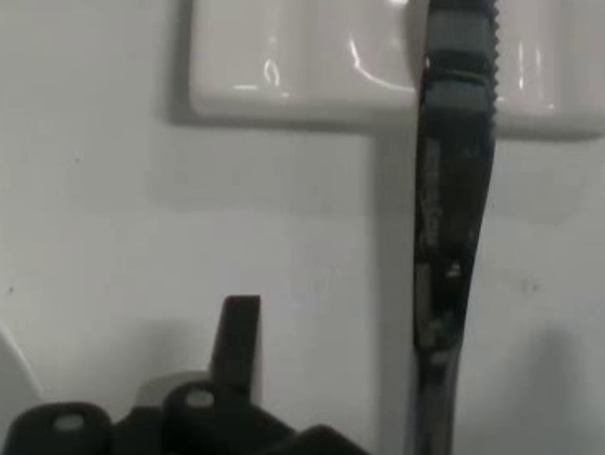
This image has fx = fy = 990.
Question: how far apart point <53, 432> and the knife at pixel <457, 99>
A) 26.3 centimetres
B) 18.6 centimetres
C) 9.3 centimetres
D) 13.2 centimetres
Answer: D

Question: How far off is the knife at pixel <457, 99> from whoever took this picture?
A) 48.1 centimetres
B) 22.2 centimetres
Answer: B

Question: What is the Euclidean distance between point <363, 10> and point <331, 303>?
A) 7.0 centimetres
B) 3.2 centimetres
Answer: A

Question: Please estimate how far point <296, 285> lies from point <146, 161>.
A) 4.7 centimetres
B) 6.9 centimetres
Answer: A

Question: Tell me how far into the scene point <331, 303> sits, measured from the camera.
A) 23.9 centimetres
B) 42.2 centimetres
C) 74.5 centimetres
Answer: A

